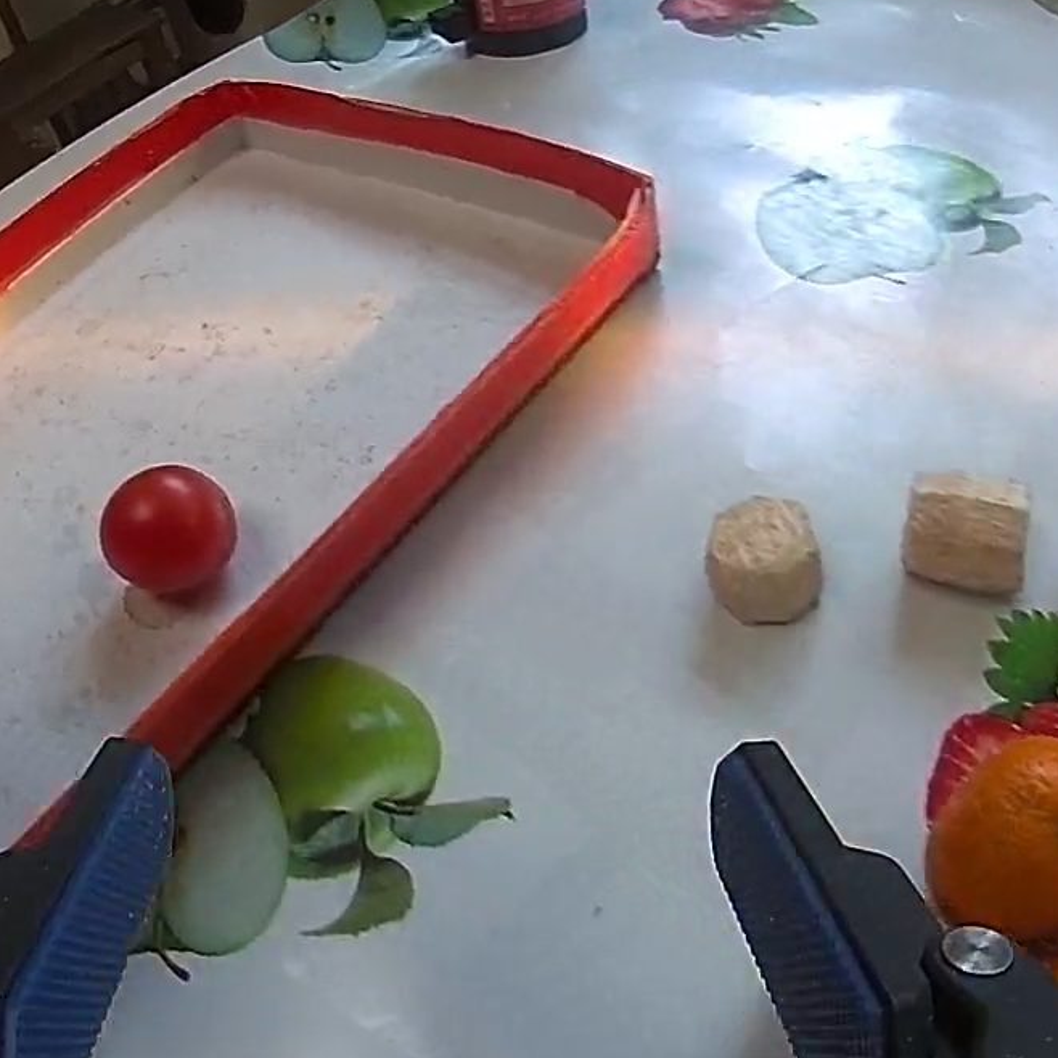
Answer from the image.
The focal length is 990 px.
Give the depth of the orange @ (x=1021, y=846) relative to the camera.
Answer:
Approximately 13.0 cm.
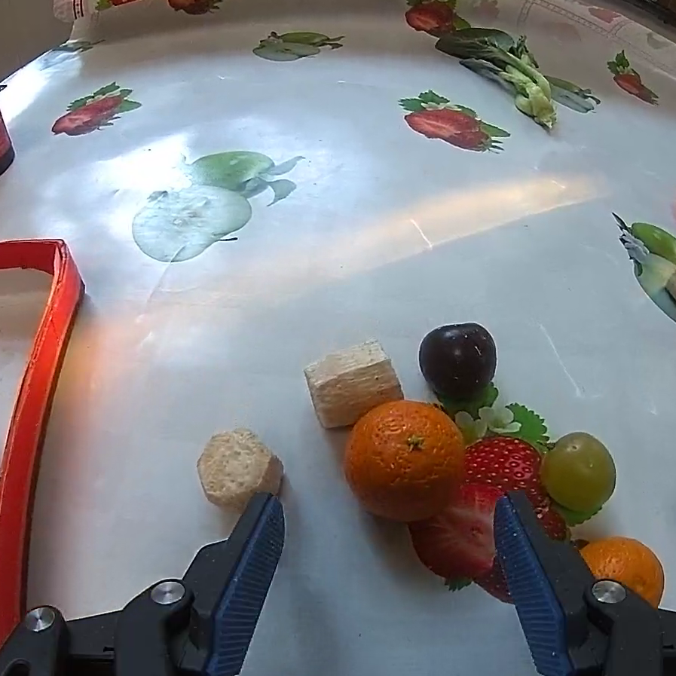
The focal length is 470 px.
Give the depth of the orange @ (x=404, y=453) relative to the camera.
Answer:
Approximately 12.5 cm.
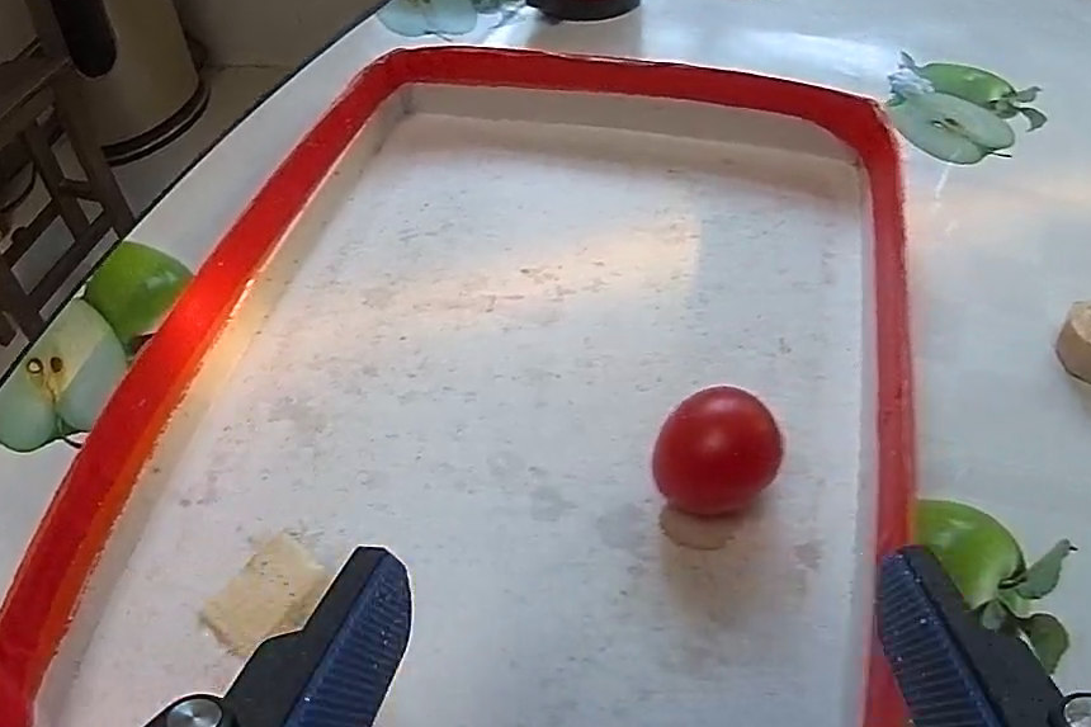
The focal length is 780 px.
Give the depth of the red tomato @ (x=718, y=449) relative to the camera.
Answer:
Approximately 18.0 cm.
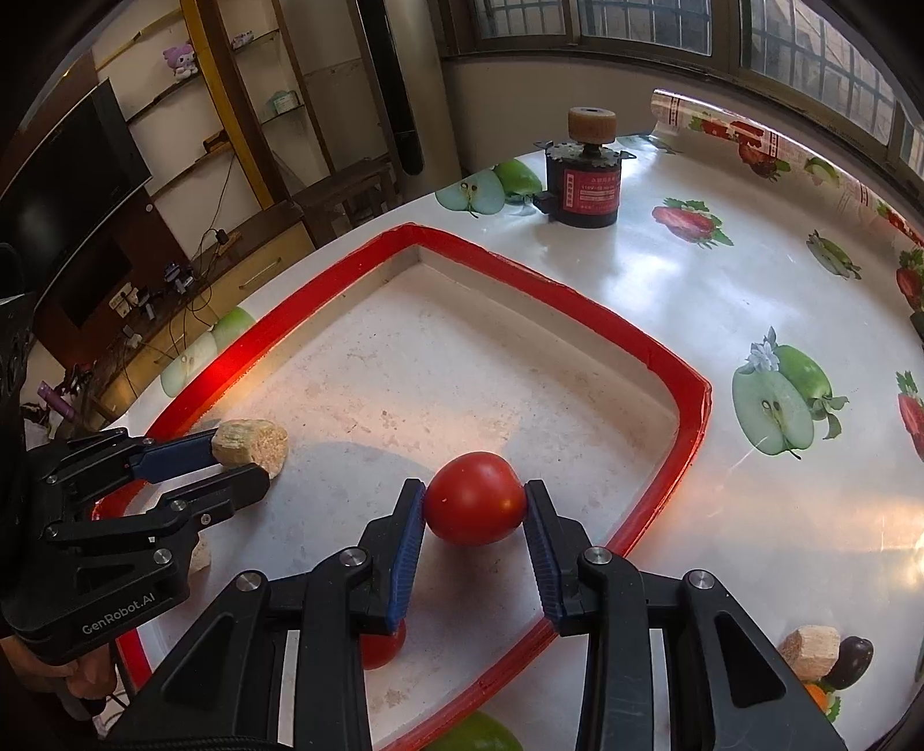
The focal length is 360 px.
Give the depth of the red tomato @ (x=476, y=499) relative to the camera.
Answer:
Approximately 10.4 cm.
